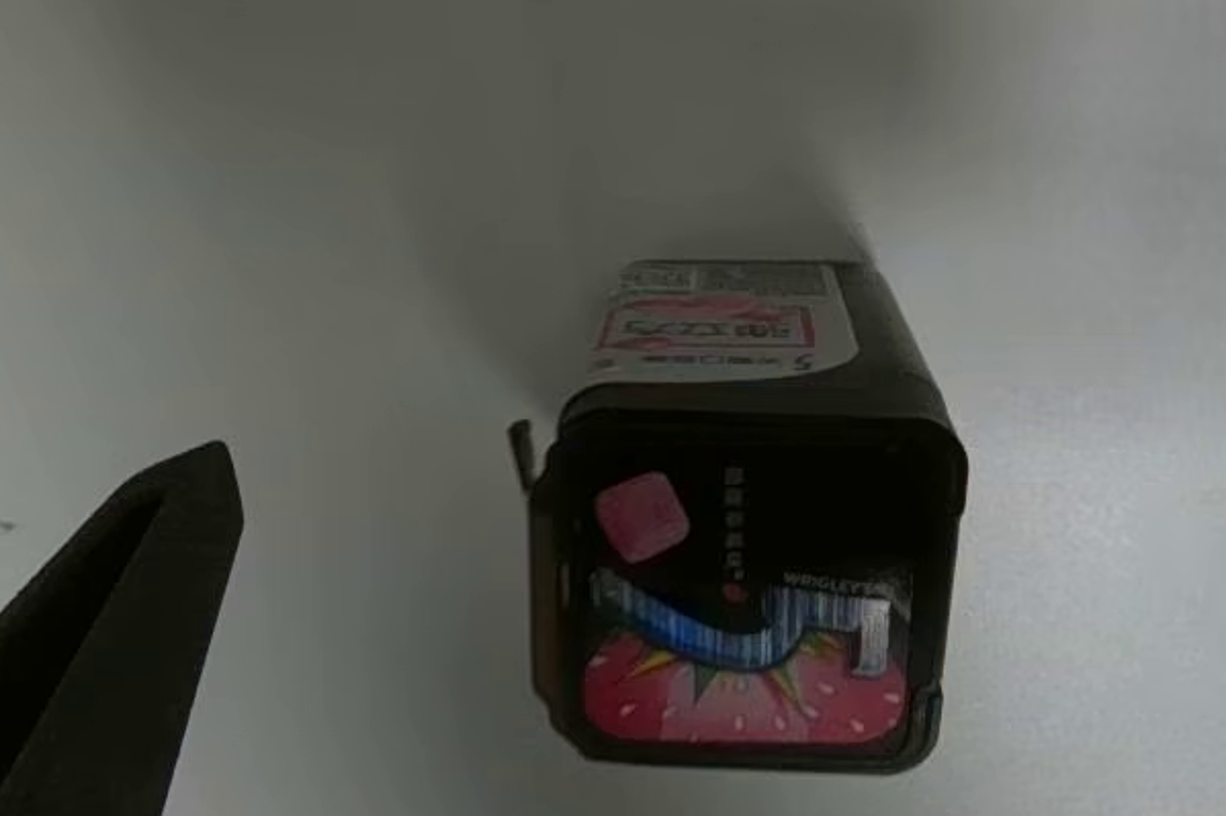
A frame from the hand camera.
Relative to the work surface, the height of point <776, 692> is 8.2 cm.
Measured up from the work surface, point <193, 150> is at 0.0 cm.
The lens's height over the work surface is 20.8 cm.
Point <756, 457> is 8.4 cm above the work surface.
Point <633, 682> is 8.3 cm above the work surface.
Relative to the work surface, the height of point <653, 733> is 8.2 cm.
